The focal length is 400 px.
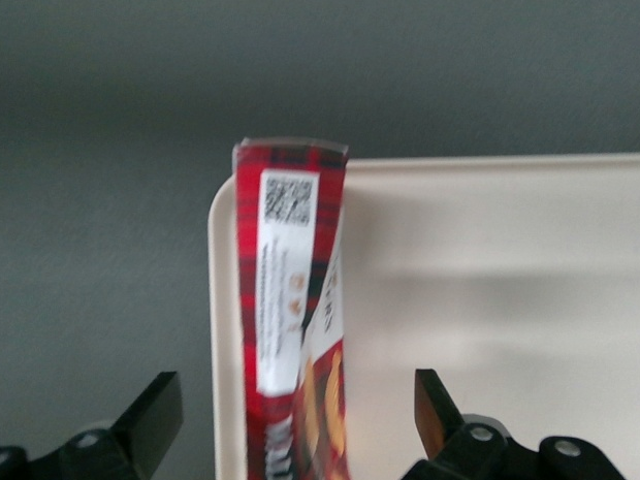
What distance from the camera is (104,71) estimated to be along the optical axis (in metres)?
0.245

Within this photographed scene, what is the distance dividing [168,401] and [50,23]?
24.4cm

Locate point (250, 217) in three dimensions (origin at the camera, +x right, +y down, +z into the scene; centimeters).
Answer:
(-2.3, -0.7, 13.2)

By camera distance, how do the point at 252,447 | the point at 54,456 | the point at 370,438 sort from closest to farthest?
the point at 54,456 → the point at 252,447 → the point at 370,438

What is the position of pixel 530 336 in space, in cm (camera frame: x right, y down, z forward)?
(12.5, 5.7, 23.5)

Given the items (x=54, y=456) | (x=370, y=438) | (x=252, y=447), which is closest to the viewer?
(x=54, y=456)

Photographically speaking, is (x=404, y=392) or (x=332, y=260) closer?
(x=332, y=260)

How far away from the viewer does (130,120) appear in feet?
0.801

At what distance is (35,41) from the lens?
0.808ft

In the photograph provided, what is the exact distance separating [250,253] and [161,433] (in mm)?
65

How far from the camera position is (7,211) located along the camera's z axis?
0.802 ft

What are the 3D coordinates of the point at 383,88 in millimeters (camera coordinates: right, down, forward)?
(38, -92, 242)

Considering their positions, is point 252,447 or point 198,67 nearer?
point 252,447

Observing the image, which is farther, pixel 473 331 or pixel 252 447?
pixel 473 331

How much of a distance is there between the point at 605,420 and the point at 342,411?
157 mm

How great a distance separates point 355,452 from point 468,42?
10.03 inches

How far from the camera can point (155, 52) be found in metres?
0.245

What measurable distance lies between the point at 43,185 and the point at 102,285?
7.1 cm

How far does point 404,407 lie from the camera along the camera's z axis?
9.23 inches

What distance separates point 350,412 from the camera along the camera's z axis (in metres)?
0.234

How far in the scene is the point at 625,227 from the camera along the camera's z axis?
9.26 inches

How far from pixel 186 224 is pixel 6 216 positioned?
4.32 inches

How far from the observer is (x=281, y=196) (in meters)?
0.131
